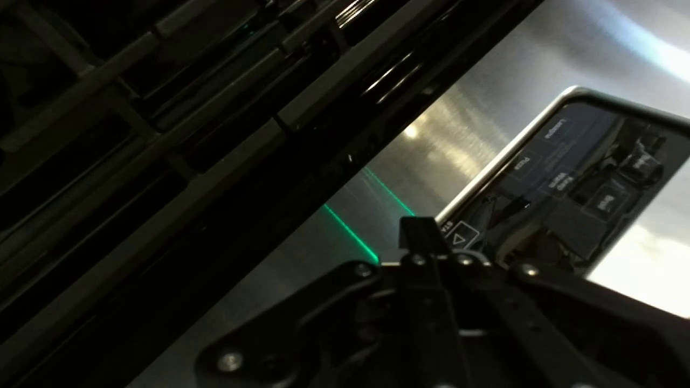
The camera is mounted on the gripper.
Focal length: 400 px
the spot at 6,29 or the spot at 283,128 in front: spot at 6,29
more distant: the spot at 607,216 or the spot at 181,166: spot at 181,166
the triangle-marked button @ 461,235 observed depth (cm): 19.8
the spot at 477,206 distance to camera (cm): 20.3
